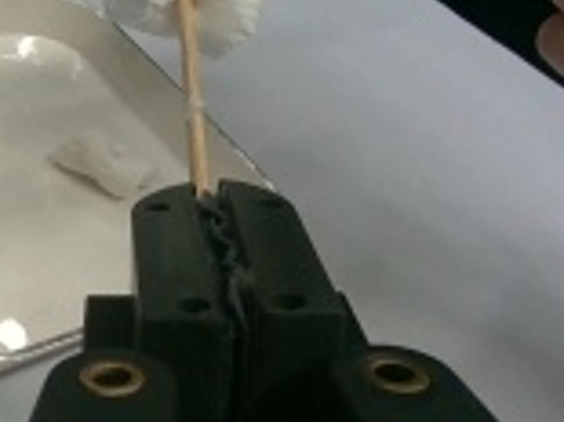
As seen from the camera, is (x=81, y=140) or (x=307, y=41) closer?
(x=81, y=140)

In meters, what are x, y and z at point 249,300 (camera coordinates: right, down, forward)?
(-0.004, 0.010, 0.087)

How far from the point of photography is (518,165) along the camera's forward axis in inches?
17.33

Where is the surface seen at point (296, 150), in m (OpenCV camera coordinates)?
(0.005, -0.025, 0.341)

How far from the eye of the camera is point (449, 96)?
466 mm

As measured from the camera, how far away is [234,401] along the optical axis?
83mm

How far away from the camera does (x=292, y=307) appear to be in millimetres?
85

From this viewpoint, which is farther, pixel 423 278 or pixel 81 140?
pixel 423 278

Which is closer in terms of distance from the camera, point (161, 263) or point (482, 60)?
point (161, 263)

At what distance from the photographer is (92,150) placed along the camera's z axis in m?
0.268

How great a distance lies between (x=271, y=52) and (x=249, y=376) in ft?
1.083

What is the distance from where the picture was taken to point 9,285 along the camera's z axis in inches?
8.22

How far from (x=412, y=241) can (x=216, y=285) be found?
0.250 metres

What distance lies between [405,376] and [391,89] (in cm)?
36.8

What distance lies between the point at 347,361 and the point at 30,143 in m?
0.203

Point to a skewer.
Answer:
(194, 100)

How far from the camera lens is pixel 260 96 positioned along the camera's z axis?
360mm

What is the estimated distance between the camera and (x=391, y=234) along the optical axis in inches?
12.96
